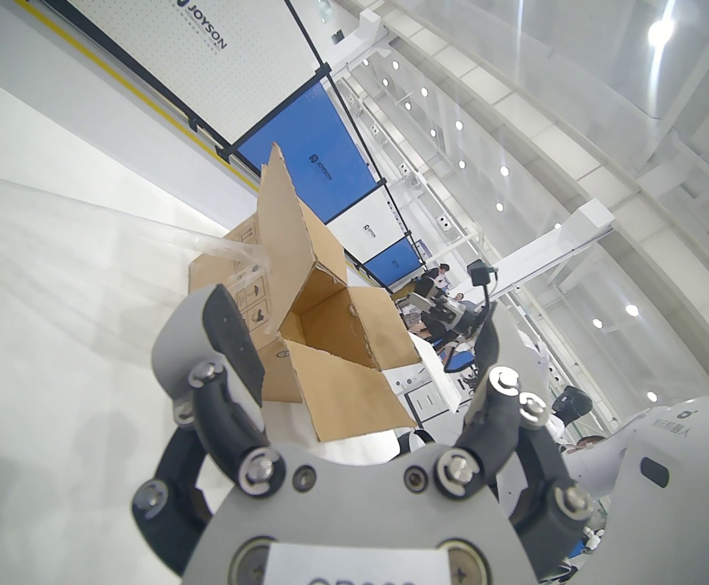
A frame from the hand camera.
Q1. From where this photo was taken, how far away is the surface at (181, 124)? In cm, please.
A1. roughly 193 cm

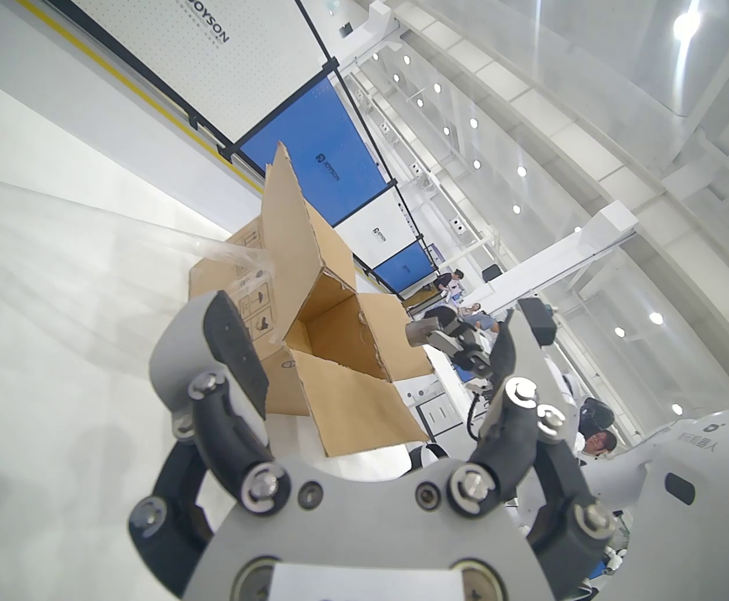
Q2. From where this photo was taken, how far away is the surface at (73, 257)? In cm, please.
A2. roughly 31 cm

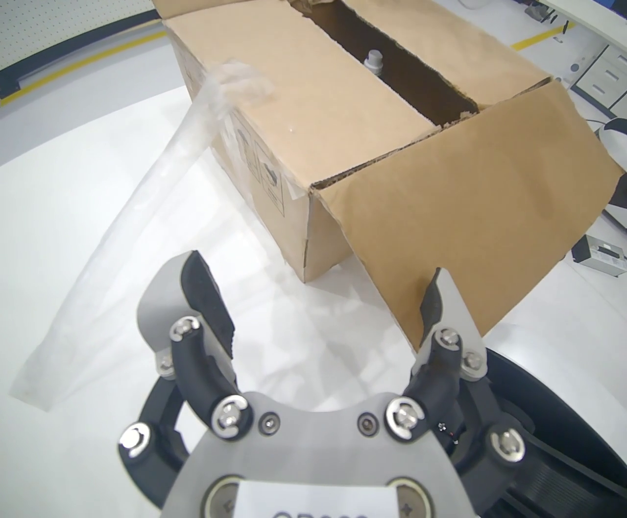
Q3. From where this photo was taken, how far away is the surface at (352, 358)? In cm, please.
A3. roughly 24 cm

